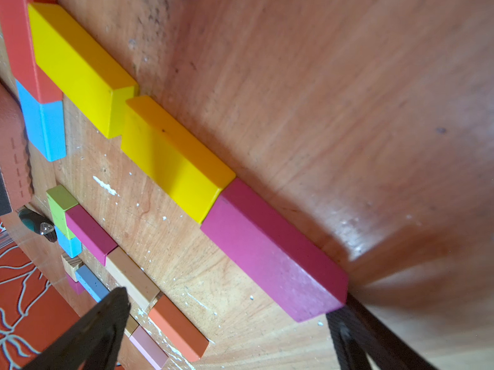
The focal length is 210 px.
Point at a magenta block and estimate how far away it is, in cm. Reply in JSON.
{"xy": [279, 258], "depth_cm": 8.5}
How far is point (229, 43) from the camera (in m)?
0.075
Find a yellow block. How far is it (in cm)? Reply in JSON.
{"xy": [81, 68], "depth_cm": 10.0}
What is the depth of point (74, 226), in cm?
21.7
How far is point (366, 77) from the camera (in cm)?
5.9
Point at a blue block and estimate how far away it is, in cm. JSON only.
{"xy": [44, 116], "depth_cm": 14.7}
